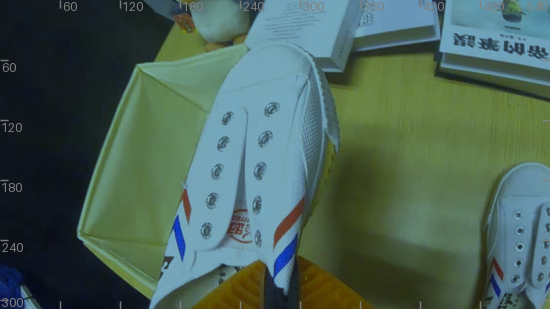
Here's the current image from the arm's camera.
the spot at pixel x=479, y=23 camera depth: 279 mm
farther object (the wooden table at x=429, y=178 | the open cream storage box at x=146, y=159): the open cream storage box
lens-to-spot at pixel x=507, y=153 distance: 289 mm
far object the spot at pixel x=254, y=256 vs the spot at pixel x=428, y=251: the spot at pixel x=428, y=251
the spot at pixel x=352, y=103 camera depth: 405 mm
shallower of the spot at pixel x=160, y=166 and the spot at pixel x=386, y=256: the spot at pixel x=386, y=256
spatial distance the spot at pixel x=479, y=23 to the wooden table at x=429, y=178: 213 mm
